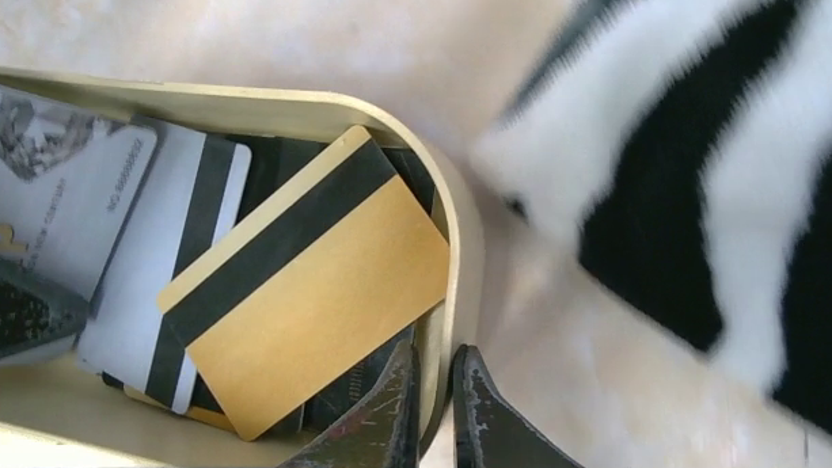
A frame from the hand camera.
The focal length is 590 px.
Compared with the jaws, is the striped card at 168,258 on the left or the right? left
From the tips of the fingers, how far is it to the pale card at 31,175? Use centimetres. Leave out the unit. 12.4
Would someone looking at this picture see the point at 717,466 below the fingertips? yes
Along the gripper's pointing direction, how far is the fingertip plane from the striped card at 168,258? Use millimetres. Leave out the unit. 40
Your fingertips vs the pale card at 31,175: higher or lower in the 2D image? lower
